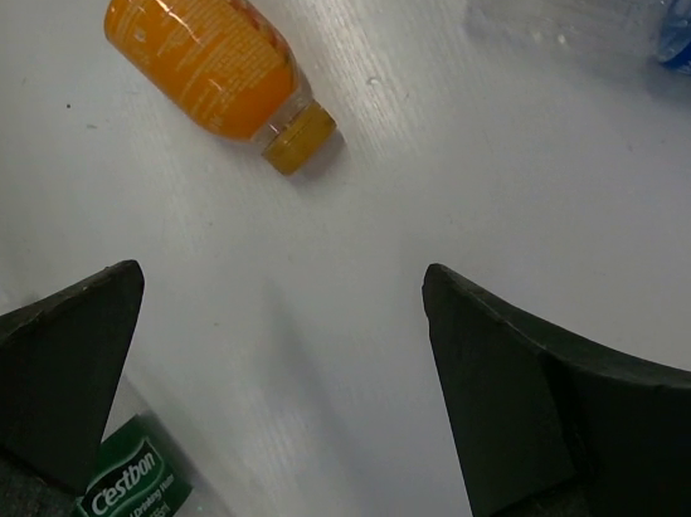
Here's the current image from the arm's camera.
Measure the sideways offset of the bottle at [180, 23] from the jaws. left: 4.8 centimeters
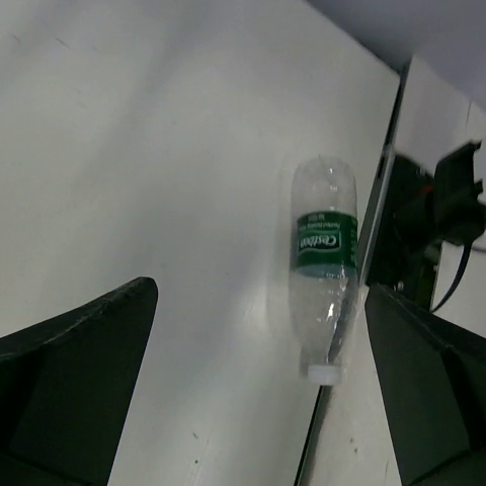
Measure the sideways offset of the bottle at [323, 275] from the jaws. right: 5.3 centimeters
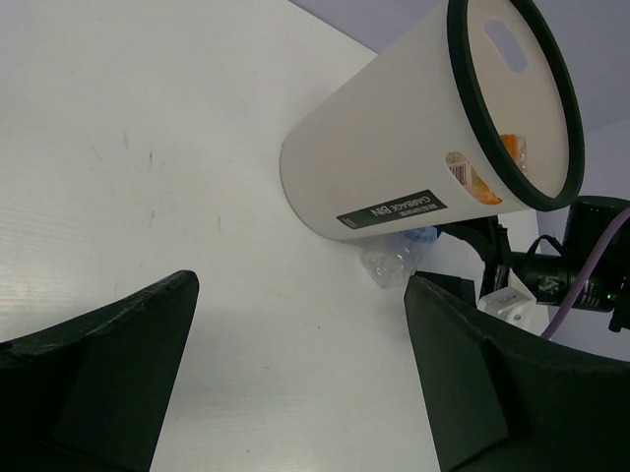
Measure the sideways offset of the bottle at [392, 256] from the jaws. right: 11.0 centimeters
